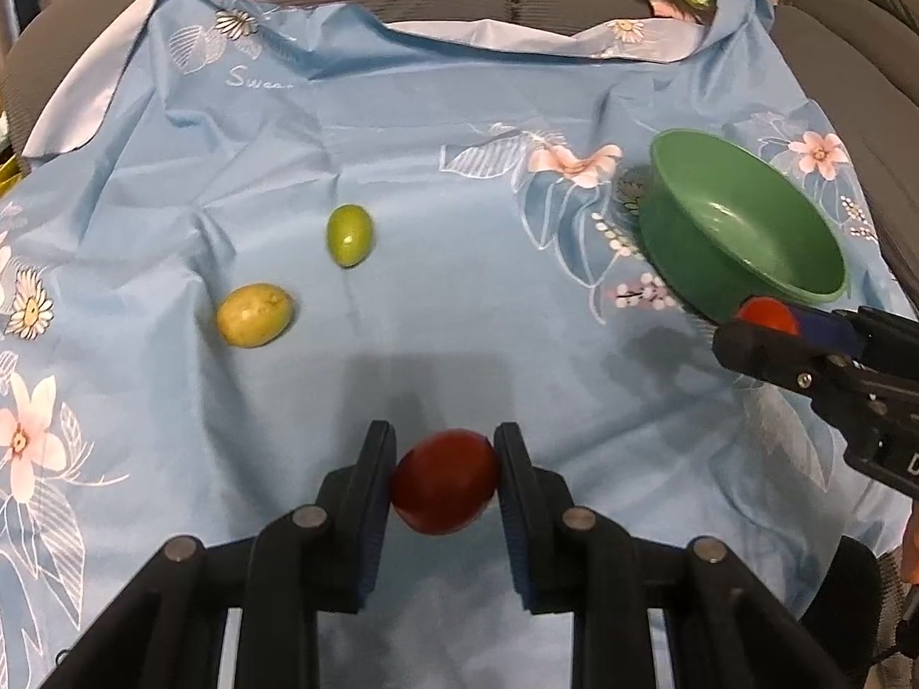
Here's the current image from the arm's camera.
Q: With an aperture of 6 centimetres, is the gripper too narrow for the green fruit at pixel <348, 234>?
A: no
Q: In this wrist-camera shot, is the blue floral cloth at pixel <448, 161> to the right or the left of the yellow-green fruit at pixel <255, 314>?
A: right
Q: When the yellow-green fruit at pixel <255, 314> is moved to the dark red tomato at pixel <443, 489>, does it go right or left in the photo?
A: right
Q: The dark red tomato at pixel <443, 489> remains still. In the picture, must the blue floral cloth at pixel <448, 161> travel down or up to get to it?
A: down
